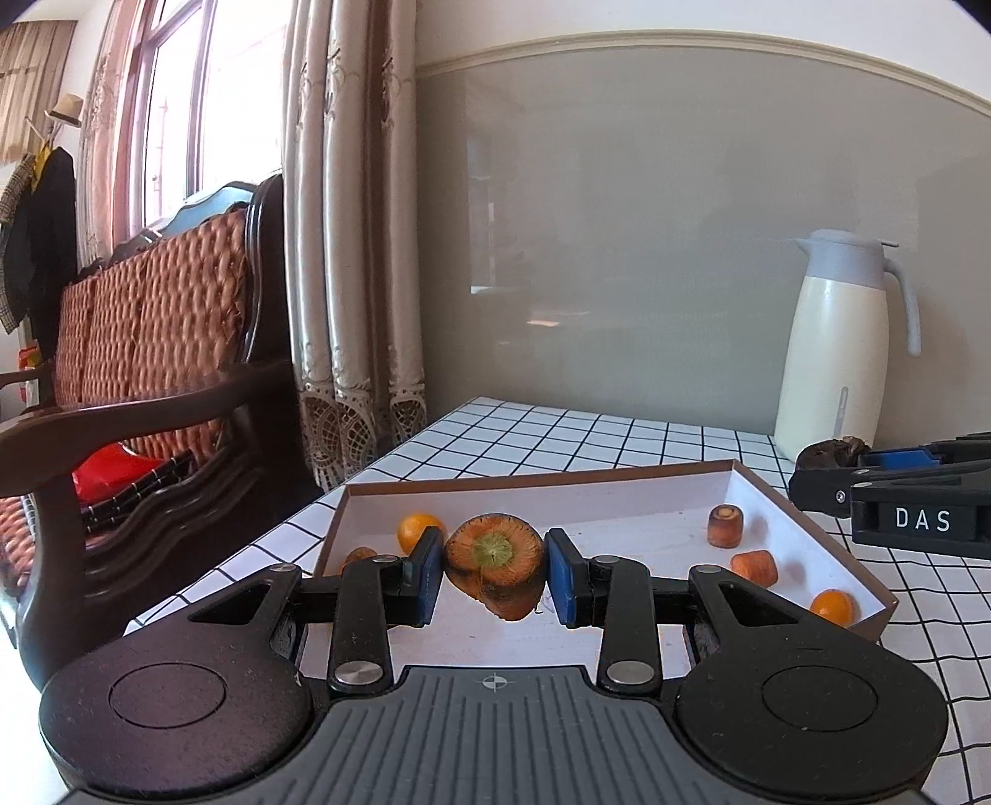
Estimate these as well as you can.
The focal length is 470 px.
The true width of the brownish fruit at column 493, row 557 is 33 mm.
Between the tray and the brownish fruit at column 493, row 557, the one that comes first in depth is the brownish fruit.
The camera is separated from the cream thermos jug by 390 mm.
